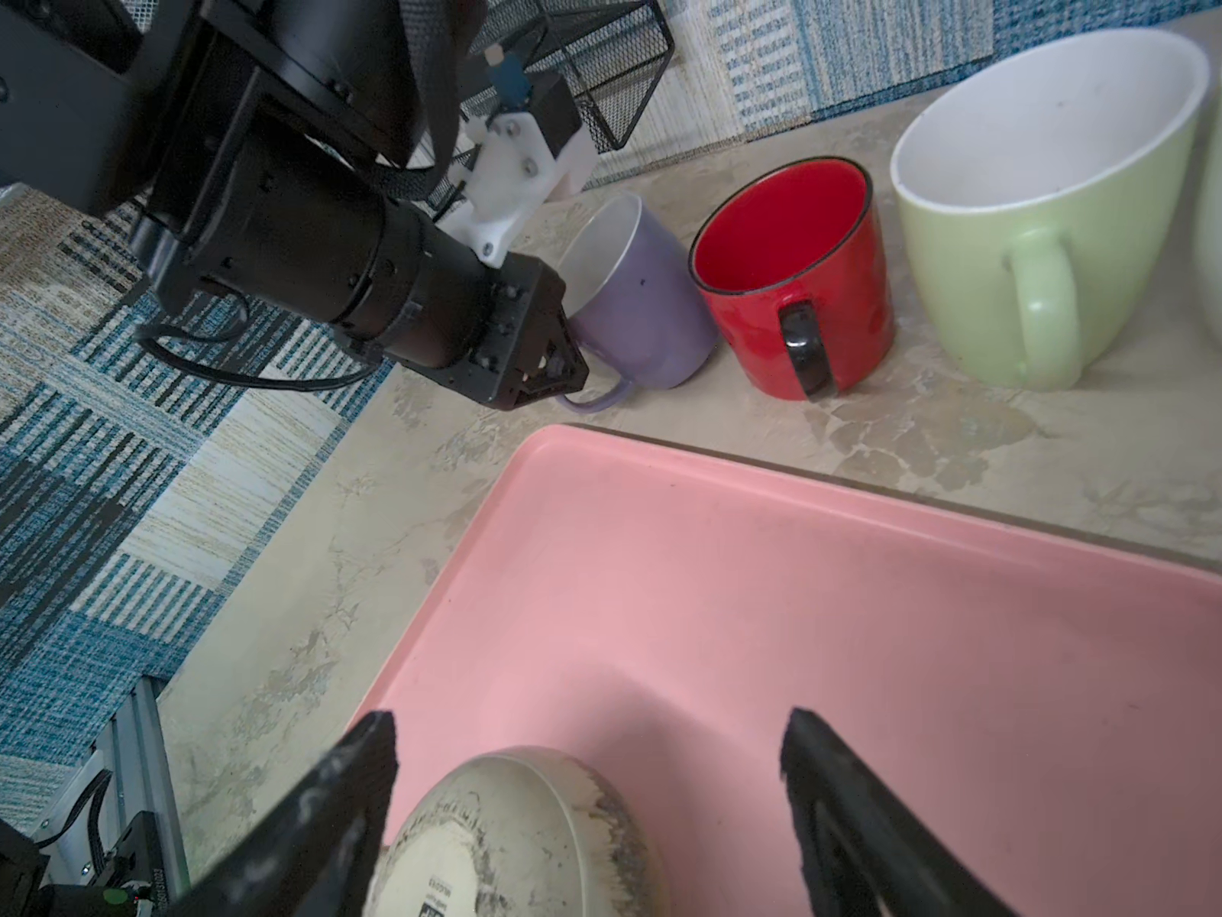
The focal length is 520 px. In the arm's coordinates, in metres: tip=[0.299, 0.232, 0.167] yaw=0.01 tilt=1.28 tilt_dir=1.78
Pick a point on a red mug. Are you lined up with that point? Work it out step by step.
Red mug: pixel (804, 307)
Going straight down, the gripper lands at: (805, 853)
Offset right in the image ≈ 0.071 m
Offset up in the image ≈ 0.165 m
Image right, in the arm's axes = (cos(yaw), sin(yaw)) = (cos(0.01), sin(0.01)) = (1.000, 0.010)
Image up, in the arm's axes = (-sin(yaw), cos(yaw)) = (-0.010, 1.000)
Move = offset right * image right + offset up * image up = 0.071 * (1.000, 0.010) + 0.165 * (-0.010, 1.000) = (0.069, 0.166) m
New position = tip + move = (0.299, 0.232) + (0.069, 0.166) = (0.368, 0.398) m
Distance to move = sqrt(0.069^2 + 0.166^2) = 0.180 m
Lined up (within 0.02 m)? 0.180 >= 0.02, so no
